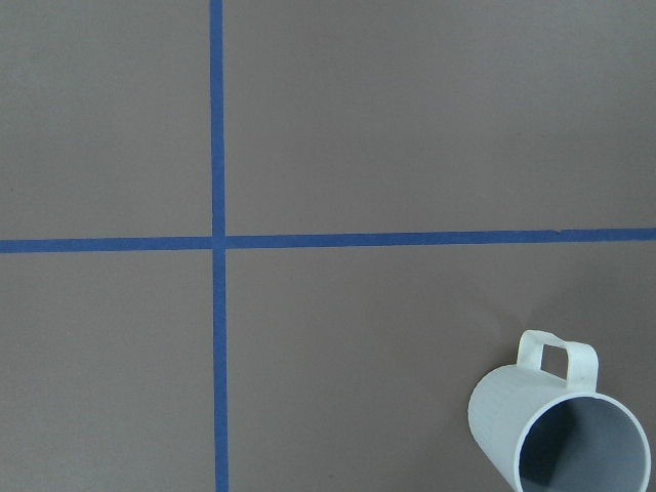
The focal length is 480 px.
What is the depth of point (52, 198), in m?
0.366
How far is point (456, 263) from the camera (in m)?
0.375
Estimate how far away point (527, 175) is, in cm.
37.7
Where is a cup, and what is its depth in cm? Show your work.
Pixel: (557, 436)
Endpoints: (468, 411), (628, 411)
Apparent size = 628 − 468 = 160 px
Physical size ≈ 11.0 cm
Depth = focal length × physical size / apparent size = 480 × 11.0 / 160 = 33.0 cm
